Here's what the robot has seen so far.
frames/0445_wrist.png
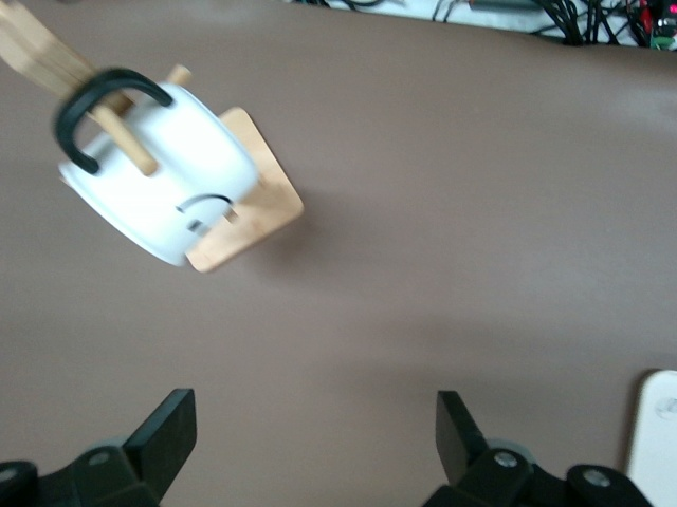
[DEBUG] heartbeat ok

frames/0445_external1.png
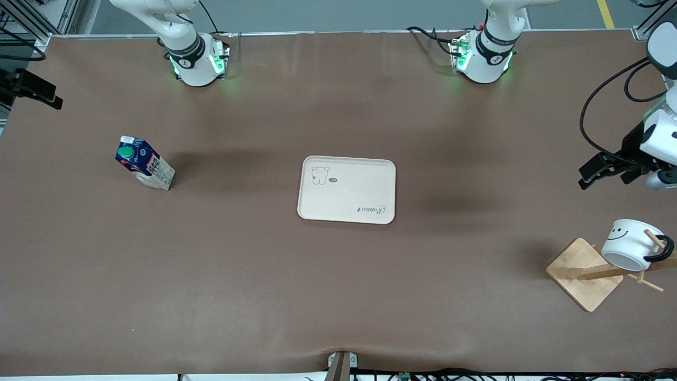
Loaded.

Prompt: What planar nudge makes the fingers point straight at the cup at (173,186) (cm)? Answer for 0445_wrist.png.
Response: left 8.9 cm / up 9.8 cm

